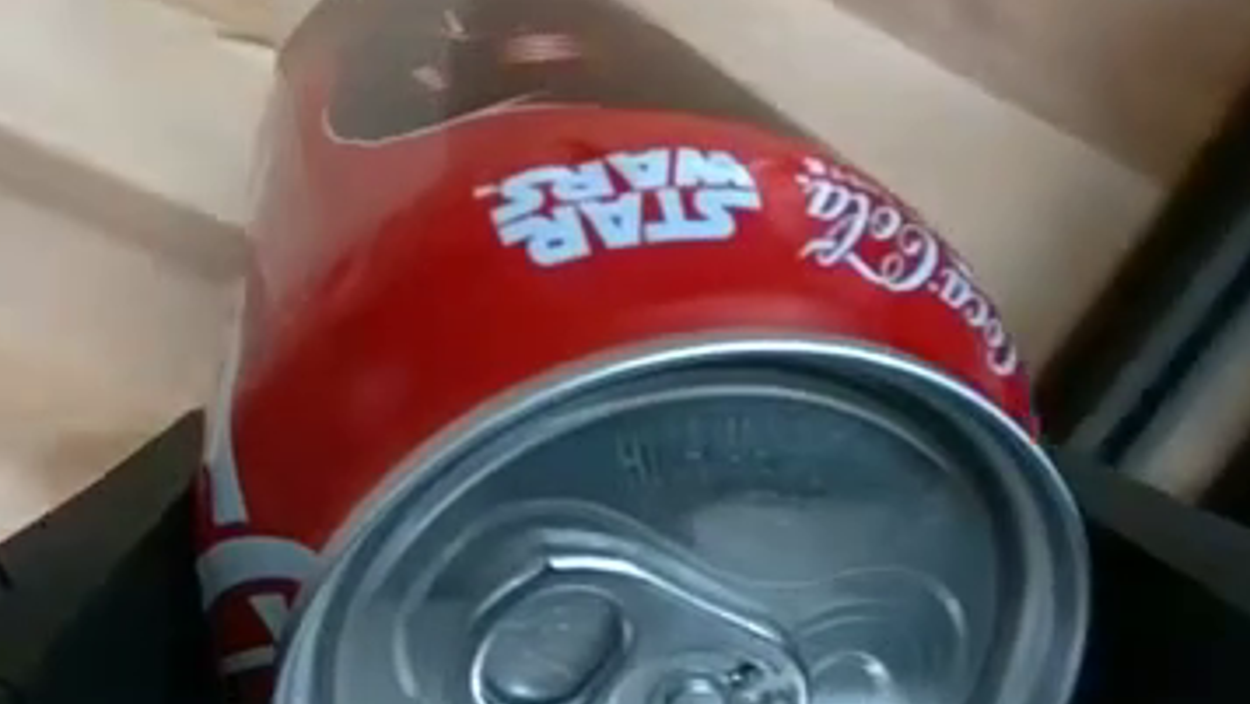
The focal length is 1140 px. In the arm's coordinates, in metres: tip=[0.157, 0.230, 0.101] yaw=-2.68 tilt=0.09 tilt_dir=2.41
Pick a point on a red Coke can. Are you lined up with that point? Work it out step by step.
Red Coke can: pixel (649, 555)
Where the gripper would land: (628, 455)
Offset right in the picture: about -0.004 m
Offset up in the picture: about 0.015 m, after correcting for the viewing angle (in raw pixels, the point is below the landing spot)
Picture right, in the arm's axes = (cos(yaw), sin(yaw)) = (cos(-2.68), sin(-2.68)) = (-0.895, -0.445)
Picture up, in the arm's axes = (-sin(yaw), cos(yaw)) = (0.445, -0.895)
Move = offset right * picture right + offset up * picture up = -0.004 * (-0.895, -0.445) + 0.015 * (0.445, -0.895) = (0.010, -0.012) m
Target = tip + move = (0.157, 0.230) + (0.010, -0.012) = (0.167, 0.218) m
Length of the move = sqrt(0.010^2 + (-0.012)^2) = 0.016 m
Lined up (within 0.02 m)? 0.016 < 0.02, so yes
